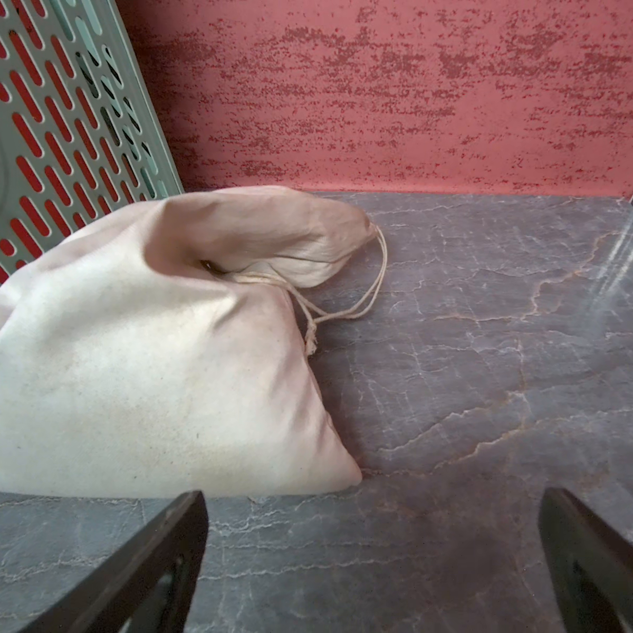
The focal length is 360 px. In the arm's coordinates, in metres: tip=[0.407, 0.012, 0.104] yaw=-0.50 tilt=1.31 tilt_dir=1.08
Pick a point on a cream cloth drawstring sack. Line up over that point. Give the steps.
Cream cloth drawstring sack: at (147, 390)
Where the gripper would land: (374, 600)
Offset right in the picture ≈ -0.079 m
Offset up in the picture ≈ 0.039 m
Picture right, in the arm's axes = (cos(yaw), sin(yaw)) = (cos(-0.50), sin(-0.50)) = (0.878, -0.479)
Picture up, in the arm's axes = (-sin(yaw), cos(yaw)) = (0.479, 0.878)
Move = offset right × picture right + offset up × picture up = -0.079 × (0.878, -0.479) + 0.039 × (0.479, 0.878) = (-0.051, 0.072) m
Goal = tip + move = (0.407, 0.012) + (-0.051, 0.072) = (0.356, 0.084) m
Length of the move = √((-0.051)² + 0.072²) = 0.088 m
Lined up to begin with (within 0.02 m)? 0.088 ≥ 0.02, so no
